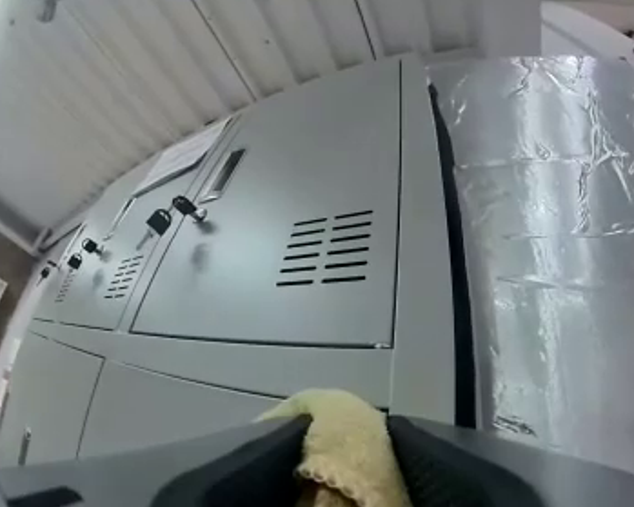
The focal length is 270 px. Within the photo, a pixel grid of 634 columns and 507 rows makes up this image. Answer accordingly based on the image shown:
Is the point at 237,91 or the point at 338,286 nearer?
the point at 338,286

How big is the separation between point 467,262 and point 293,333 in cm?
15.8

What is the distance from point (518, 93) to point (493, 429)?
1.485ft

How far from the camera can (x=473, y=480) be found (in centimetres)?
4.7

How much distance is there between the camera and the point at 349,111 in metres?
0.31

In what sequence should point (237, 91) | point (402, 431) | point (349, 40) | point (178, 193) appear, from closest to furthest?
point (402, 431) < point (178, 193) < point (349, 40) < point (237, 91)

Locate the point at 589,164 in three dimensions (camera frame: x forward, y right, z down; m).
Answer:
(0.211, 0.290, -0.108)

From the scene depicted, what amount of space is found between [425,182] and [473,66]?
0.44m

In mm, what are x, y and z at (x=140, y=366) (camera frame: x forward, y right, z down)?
(210, -157, 94)

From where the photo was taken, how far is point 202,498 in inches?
1.76

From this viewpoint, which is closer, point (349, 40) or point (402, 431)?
point (402, 431)

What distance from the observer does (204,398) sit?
0.528ft

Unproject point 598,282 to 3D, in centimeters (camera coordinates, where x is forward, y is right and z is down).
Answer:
(15.1, 22.1, 1.7)

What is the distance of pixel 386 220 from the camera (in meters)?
0.18

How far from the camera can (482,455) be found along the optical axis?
56 mm

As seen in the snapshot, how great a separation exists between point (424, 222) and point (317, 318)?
9.2 cm

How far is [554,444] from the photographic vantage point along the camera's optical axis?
0.361ft

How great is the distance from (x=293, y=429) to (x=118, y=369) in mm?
230

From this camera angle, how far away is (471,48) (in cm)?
105.6

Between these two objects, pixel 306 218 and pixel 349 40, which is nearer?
pixel 306 218

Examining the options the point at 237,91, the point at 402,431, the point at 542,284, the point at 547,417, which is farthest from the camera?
the point at 237,91

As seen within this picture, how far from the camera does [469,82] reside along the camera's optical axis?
0.39 metres

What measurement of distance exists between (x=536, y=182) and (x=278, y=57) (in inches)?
60.12
